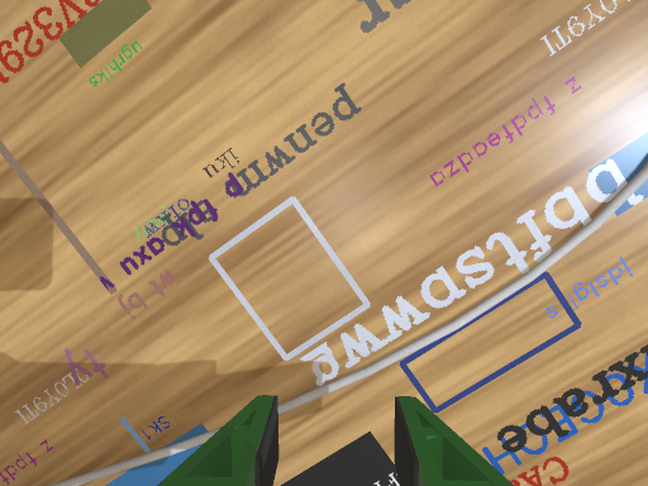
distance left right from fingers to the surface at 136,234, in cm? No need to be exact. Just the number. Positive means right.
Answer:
-7
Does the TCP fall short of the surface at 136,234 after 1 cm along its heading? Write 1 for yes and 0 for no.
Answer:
1
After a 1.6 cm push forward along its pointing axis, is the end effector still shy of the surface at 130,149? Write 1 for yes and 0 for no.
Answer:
1
